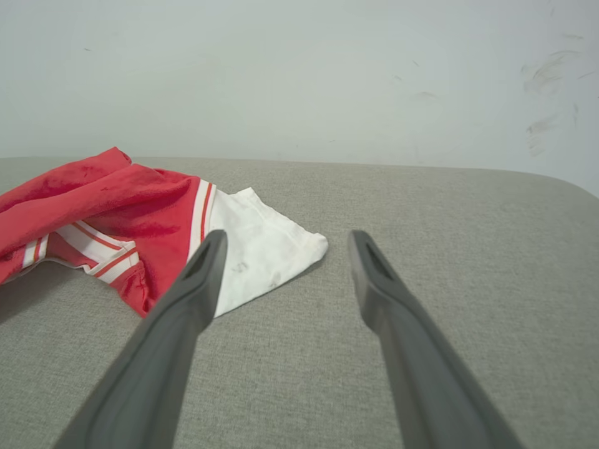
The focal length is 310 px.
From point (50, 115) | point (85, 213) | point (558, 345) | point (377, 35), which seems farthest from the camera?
point (50, 115)

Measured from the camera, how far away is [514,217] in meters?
0.328

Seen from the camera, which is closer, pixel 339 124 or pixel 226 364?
pixel 226 364

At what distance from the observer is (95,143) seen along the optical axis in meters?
0.685

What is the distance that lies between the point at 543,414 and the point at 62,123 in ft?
3.019

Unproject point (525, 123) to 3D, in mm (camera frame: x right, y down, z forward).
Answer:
(406, -181, 550)

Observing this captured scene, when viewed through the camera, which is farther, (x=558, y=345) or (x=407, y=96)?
(x=407, y=96)

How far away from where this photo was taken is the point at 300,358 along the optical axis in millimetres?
196

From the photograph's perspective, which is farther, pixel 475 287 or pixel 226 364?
pixel 475 287

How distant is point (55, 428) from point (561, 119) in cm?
77.2

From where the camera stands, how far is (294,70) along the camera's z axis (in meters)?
0.551

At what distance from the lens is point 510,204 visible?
1.158ft

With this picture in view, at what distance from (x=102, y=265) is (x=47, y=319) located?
0.061 m

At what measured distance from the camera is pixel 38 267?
0.255 metres

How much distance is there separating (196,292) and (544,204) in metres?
0.418

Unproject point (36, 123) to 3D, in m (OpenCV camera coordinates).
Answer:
(-0.631, -0.243, 0.678)

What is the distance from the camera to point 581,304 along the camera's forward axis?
0.769 feet

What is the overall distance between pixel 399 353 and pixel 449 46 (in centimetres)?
58.5

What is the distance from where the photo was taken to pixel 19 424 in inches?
6.44

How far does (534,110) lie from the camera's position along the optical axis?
536 mm

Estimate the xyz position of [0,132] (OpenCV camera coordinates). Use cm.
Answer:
(-75.9, -23.4, 70.5)

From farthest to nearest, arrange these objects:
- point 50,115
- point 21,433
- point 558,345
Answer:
1. point 50,115
2. point 558,345
3. point 21,433

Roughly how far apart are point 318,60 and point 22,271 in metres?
0.522
